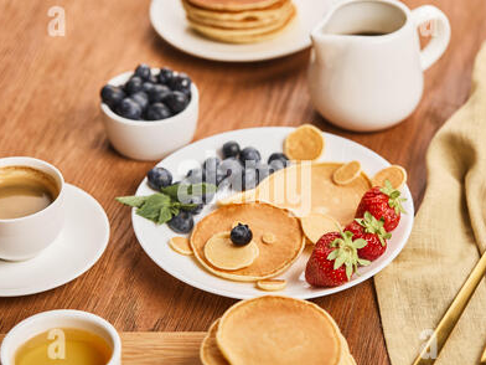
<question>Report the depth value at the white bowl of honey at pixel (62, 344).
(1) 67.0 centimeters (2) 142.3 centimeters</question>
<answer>(1)</answer>
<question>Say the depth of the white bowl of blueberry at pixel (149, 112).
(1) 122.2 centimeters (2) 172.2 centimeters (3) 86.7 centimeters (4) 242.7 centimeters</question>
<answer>(3)</answer>
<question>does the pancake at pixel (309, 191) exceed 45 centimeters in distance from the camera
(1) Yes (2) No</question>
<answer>(1)</answer>
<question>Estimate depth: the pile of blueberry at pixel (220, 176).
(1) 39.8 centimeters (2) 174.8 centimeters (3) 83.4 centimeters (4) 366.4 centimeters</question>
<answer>(3)</answer>
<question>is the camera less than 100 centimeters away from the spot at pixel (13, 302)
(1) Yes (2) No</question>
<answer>(1)</answer>
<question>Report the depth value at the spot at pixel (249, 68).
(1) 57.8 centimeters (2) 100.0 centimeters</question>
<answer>(2)</answer>
